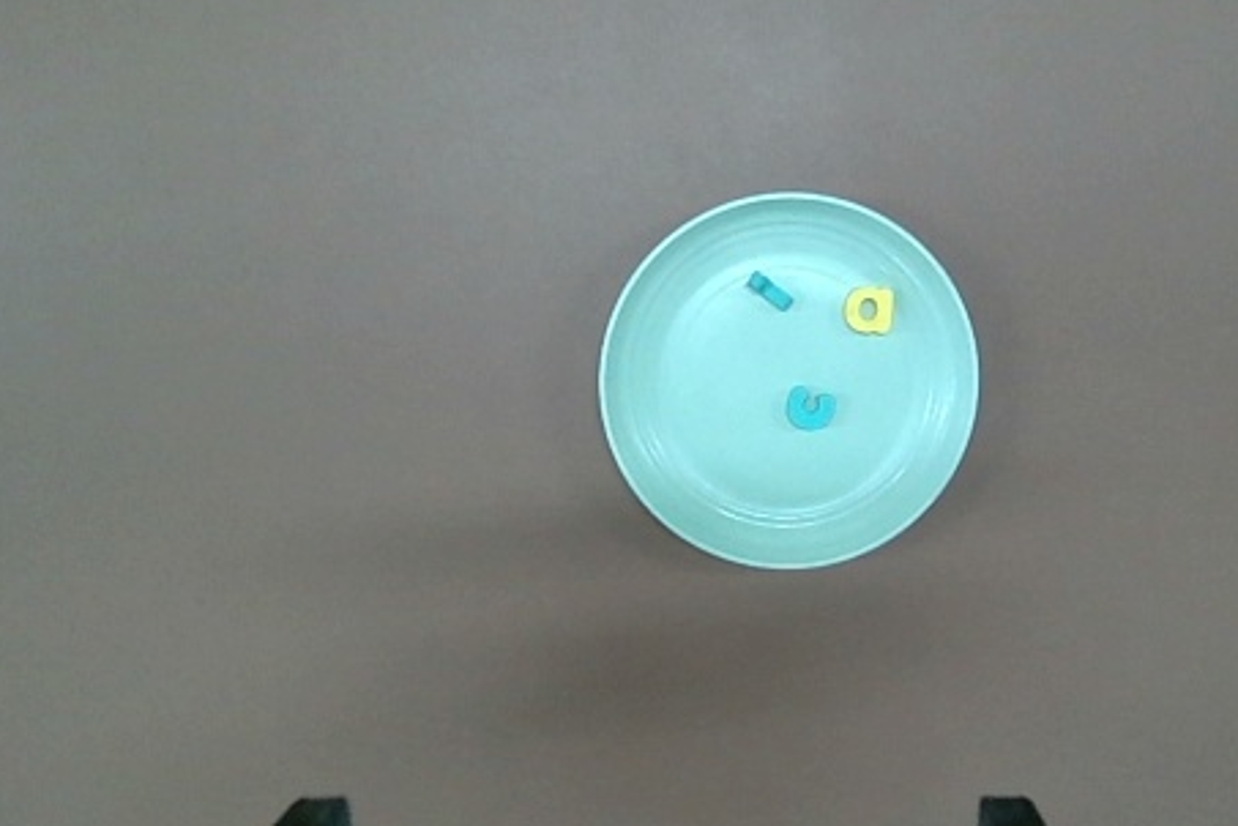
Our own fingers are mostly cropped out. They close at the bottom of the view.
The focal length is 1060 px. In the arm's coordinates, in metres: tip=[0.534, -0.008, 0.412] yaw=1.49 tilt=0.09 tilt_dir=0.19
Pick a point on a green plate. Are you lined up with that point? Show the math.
Green plate: pixel (706, 354)
Spot straight below the gripper: (697, 401)
Gap right in the image ≈ 0.006 m
Gap up in the image ≈ 0.025 m
Image right, in the arm's axes = (cos(yaw), sin(yaw)) = (cos(1.49), sin(1.49)) = (0.081, 0.997)
Image up, in the arm's axes = (-sin(yaw), cos(yaw)) = (-0.997, 0.081)
Move = gap right * image right + gap up * image up = 0.006 * (0.081, 0.997) + 0.025 * (-0.997, 0.081) = (-0.024, 0.008) m
Goal = tip + move = (0.534, -0.008) + (-0.024, 0.008) = (0.510, 0.000) m
Length of the move = sqrt((-0.024)^2 + 0.008^2) = 0.025 m
Lined up (within 0.02 m)? 0.025 >= 0.02, so no
